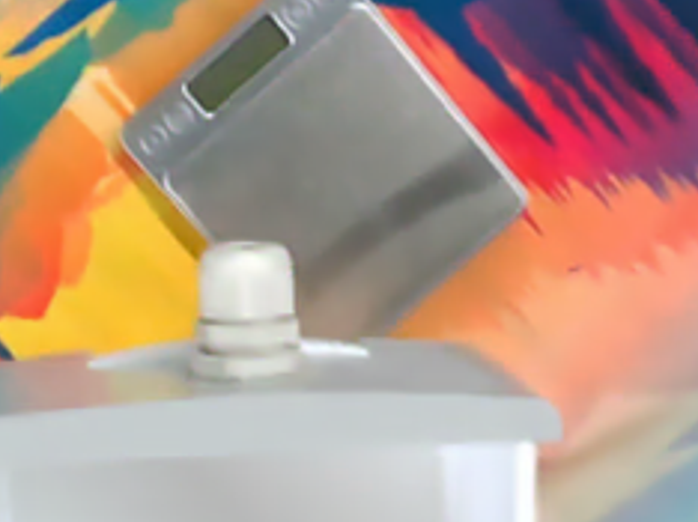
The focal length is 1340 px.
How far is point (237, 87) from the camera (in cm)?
51.7
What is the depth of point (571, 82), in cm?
54.3
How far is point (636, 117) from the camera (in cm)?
54.8
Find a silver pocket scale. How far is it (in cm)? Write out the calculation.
Location: (308, 144)
Edge pixels: (221, 43), (434, 285)
Size in pixels = sqrt((434 - 221)^2 + (285 - 43)^2) = 322 px
Real size: about 12.7 cm
Distance from the camera = focal length * real size / size in pixels = 1340 * 12.7 / 322 = 52.9 cm
